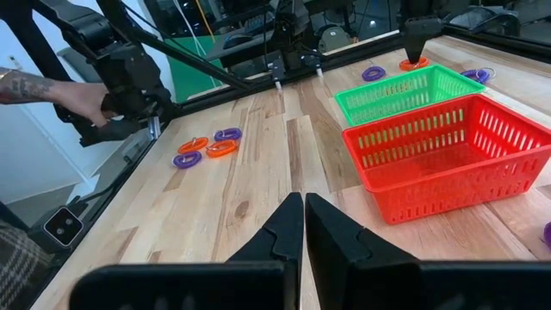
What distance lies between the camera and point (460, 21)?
658 mm

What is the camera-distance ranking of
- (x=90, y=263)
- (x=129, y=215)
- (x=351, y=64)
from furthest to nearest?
1. (x=351, y=64)
2. (x=129, y=215)
3. (x=90, y=263)

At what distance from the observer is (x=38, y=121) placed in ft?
6.718

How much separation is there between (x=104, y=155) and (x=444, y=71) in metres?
2.829

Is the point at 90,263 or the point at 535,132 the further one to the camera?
the point at 90,263

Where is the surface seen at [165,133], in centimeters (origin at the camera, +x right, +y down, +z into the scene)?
(-27.6, -5.7, 68.8)

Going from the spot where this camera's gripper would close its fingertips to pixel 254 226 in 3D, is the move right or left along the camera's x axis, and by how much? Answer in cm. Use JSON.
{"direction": "left", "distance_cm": 3.7}

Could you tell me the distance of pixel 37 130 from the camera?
2.076m

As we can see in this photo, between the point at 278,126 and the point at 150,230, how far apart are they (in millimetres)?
279

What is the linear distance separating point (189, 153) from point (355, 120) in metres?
0.312

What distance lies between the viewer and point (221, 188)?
1.344 feet

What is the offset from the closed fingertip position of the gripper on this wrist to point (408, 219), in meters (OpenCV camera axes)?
(0.112, 0.040, 0.150)

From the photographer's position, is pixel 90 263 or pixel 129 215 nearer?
pixel 90 263

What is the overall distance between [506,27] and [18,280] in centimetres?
90.4

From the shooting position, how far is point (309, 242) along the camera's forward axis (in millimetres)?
94

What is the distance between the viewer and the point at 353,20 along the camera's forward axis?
312.8 cm

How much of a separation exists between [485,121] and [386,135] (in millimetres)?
99

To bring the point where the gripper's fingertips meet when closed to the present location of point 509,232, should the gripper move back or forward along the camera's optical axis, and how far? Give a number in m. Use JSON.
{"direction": "forward", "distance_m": 0.116}

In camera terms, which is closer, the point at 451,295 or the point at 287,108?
the point at 451,295

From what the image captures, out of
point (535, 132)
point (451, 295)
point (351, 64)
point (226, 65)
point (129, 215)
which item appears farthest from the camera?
point (226, 65)

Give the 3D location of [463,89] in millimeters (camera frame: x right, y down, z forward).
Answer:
(226, -81, 336)

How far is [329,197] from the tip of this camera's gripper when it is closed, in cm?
22.4

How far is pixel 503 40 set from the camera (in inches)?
20.15

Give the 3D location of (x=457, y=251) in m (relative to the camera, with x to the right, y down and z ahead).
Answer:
(0.147, 0.078, 0.226)

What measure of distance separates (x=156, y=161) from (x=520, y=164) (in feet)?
1.821

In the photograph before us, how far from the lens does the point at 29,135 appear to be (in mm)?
2094

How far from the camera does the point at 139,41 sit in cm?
66.1
